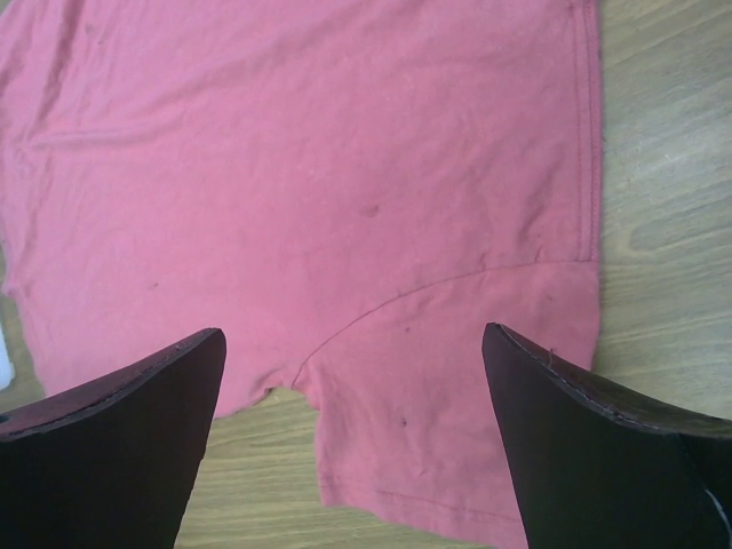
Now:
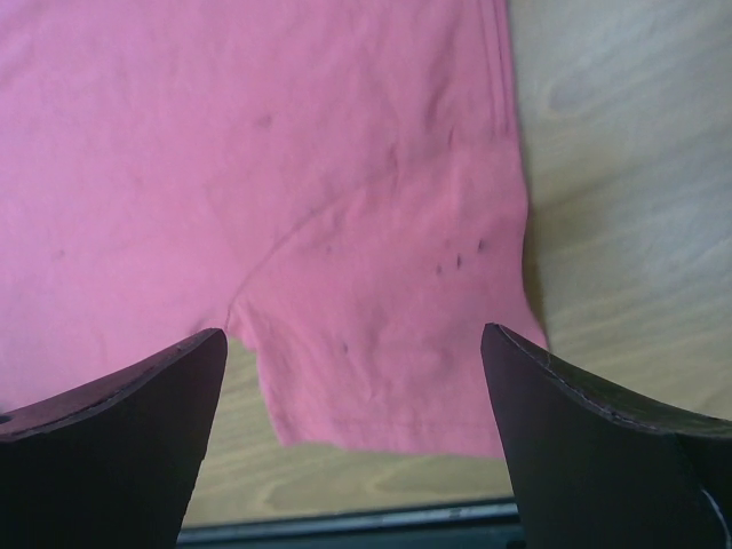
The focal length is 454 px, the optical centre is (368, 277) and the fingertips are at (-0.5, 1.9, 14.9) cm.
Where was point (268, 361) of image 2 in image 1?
[327, 421]
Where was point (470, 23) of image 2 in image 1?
[569, 167]
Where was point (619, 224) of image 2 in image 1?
[681, 358]
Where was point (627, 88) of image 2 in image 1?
[702, 241]
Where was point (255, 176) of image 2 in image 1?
[353, 255]
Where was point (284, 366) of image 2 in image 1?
[341, 428]
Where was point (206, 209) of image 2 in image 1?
[300, 274]
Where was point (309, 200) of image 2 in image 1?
[398, 284]
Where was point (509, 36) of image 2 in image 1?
[601, 182]
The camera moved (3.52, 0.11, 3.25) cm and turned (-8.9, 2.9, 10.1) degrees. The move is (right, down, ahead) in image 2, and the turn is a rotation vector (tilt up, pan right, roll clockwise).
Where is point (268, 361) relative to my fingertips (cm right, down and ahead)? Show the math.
In image 1: (327, 421)
Lens distortion: small
Without the rotation = (327, 421) rotated by (8.9, -2.9, -10.1) degrees = (325, 354)
Parallax in x = 325 - 268 = 57 px
Pixels from centre = 325 - 368 = -43 px
Depth = (focal length × move right - pixels from centre × move ahead) / parallax = (454 × 3.52 - (-43) × 3.25) / 57 = (1598.08 - (-139.75)) / 57 = 1737.83 / 57 = 30.5 cm
Right of the camera = (x - centre x) × depth / focal length = (268 - 368) × 30.5 / 454 = -6.7 cm
Down from the camera = (y - centre y) × depth / focal length = (361 - 277) × 30.5 / 454 = 5.6 cm
From the fingertips = (right, down, depth) - fingertips = (-6.7, 5.6, 30.5) - (-0.5, 1.9, 14.9) = (-6.2, 3.7, 15.6) cm
Is that point where the fingertips would close? no
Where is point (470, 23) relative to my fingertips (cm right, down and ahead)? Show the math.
In image 1: (569, 167)
Lens distortion: small
Without the rotation = (569, 167) rotated by (8.9, -2.9, -10.1) degrees = (523, 59)
Parallax in x = 523 - 470 = 53 px
Pixels from centre = 523 - 368 = 155 px
Depth = (focal length × move right - pixels from centre × move ahead) / parallax = (454 × 3.52 - 155 × 3.25) / 53 = (1598.08 - 503.75) / 53 = 1094.33 / 53 = 20.6 cm
Right of the camera ≈ 4.8 cm
Down from the camera ≈ -11.7 cm
From the fingertips = (right, down, depth) - fingertips = (4.8, -11.7, 20.6) - (-0.5, 1.9, 14.9) = (5.3, -13.6, 5.7) cm
Is that point where the fingertips would close? no
